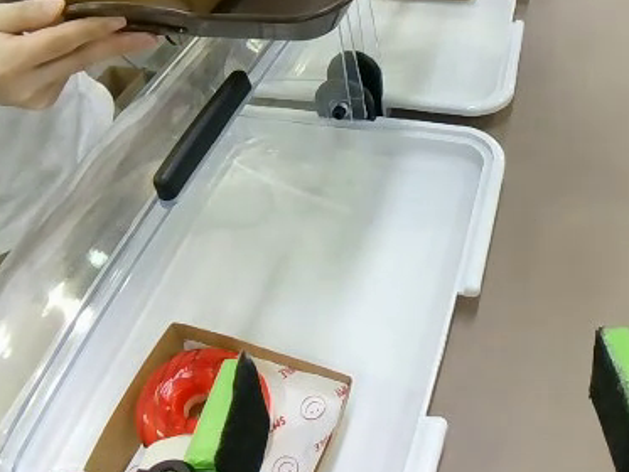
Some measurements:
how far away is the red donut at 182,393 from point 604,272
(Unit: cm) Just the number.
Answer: 32.8
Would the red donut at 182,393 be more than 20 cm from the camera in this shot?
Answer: yes
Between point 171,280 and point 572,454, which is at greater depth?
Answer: point 171,280
